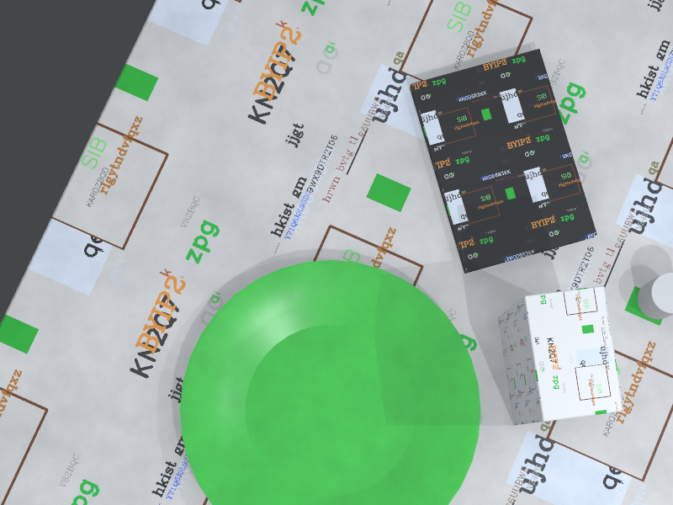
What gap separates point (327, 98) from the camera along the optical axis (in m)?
1.229

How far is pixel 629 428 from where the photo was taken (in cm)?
118.7

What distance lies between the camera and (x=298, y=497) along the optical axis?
117.4cm

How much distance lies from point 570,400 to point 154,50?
49.4 cm

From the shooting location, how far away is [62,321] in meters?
1.201

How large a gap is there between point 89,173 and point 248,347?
21.0 cm

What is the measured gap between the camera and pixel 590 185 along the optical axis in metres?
1.217

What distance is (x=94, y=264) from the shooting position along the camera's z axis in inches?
47.56

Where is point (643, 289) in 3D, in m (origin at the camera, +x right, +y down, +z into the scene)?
(0.264, 0.031, 1.184)

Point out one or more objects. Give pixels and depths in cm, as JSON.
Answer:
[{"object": "box", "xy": [560, 356], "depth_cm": 102.3}, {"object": "plate", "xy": [330, 393], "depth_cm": 118.8}]

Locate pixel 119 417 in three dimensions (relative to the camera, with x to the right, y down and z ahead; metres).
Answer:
(-0.187, 0.142, 1.189)

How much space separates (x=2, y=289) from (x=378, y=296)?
1066 millimetres

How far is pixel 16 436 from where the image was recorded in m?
1.187

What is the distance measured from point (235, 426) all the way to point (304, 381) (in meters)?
0.070

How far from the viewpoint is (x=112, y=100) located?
4.031 feet
